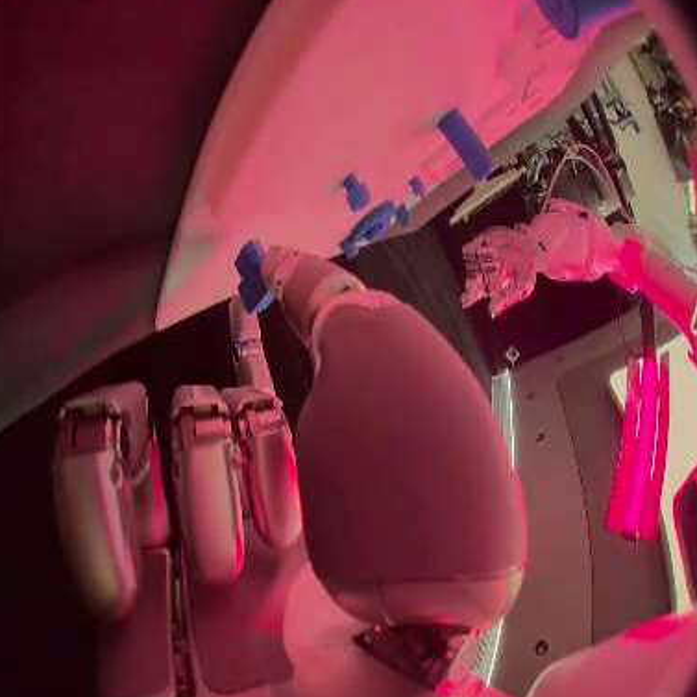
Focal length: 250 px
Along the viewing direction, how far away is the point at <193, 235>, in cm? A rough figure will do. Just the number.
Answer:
10
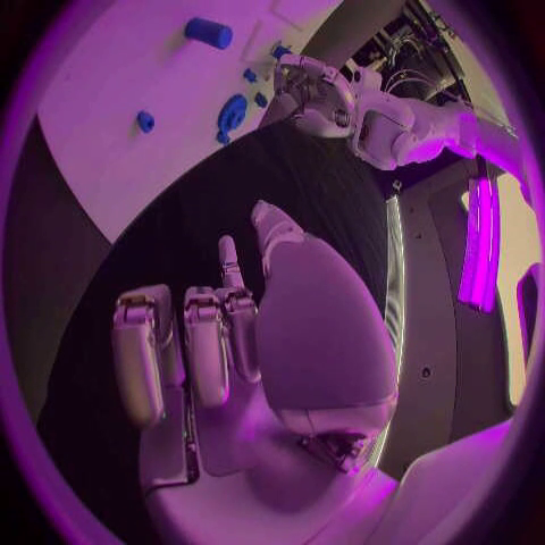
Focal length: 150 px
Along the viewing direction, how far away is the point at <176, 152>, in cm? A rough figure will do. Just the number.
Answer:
17
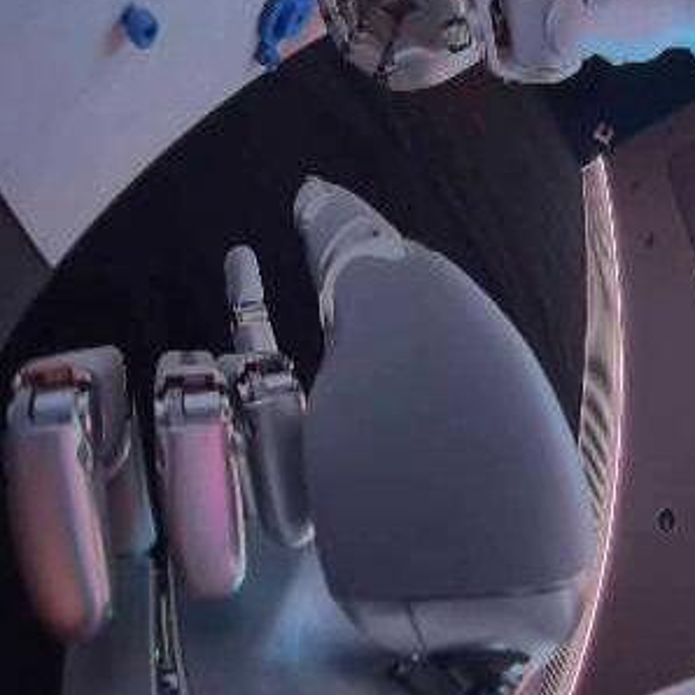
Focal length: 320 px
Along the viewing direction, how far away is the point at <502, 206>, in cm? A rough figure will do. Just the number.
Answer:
115
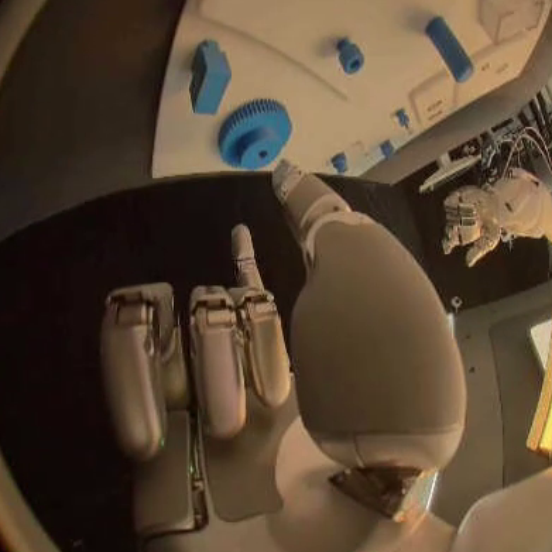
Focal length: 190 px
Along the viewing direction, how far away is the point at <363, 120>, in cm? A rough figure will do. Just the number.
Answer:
17
